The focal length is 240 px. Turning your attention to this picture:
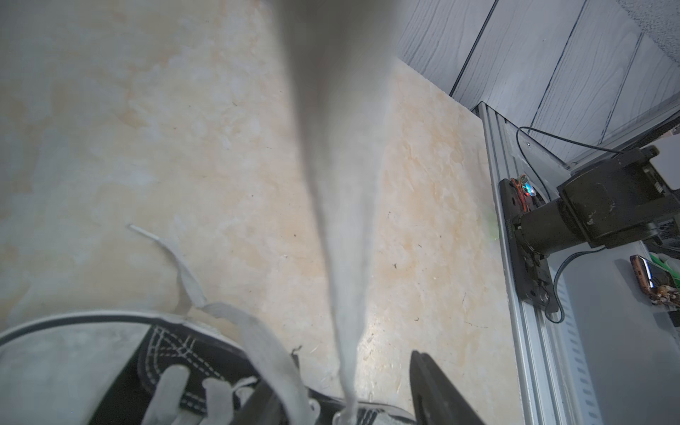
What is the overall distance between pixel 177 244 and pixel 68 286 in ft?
0.173

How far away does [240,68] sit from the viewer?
0.815 ft

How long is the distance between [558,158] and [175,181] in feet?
2.536

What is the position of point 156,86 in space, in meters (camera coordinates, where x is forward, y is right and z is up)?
(0.200, -0.161, 0.109)

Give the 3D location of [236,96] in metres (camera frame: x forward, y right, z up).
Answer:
(0.232, -0.109, 0.117)

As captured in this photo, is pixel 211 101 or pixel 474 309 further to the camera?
pixel 474 309

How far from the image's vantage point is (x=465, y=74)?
0.483 meters

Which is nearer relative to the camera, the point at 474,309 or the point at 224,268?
the point at 224,268

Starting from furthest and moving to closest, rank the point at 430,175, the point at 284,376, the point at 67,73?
the point at 430,175, the point at 67,73, the point at 284,376

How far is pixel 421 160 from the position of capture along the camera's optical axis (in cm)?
33.0

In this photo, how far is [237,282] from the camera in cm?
16.9

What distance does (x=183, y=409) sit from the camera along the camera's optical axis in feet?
0.335

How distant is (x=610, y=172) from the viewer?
26.1cm

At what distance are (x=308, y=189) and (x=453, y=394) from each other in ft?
0.616

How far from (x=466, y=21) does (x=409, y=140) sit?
27.0cm

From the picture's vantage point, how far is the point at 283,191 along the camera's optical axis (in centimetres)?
21.4

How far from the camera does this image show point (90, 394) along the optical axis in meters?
0.103
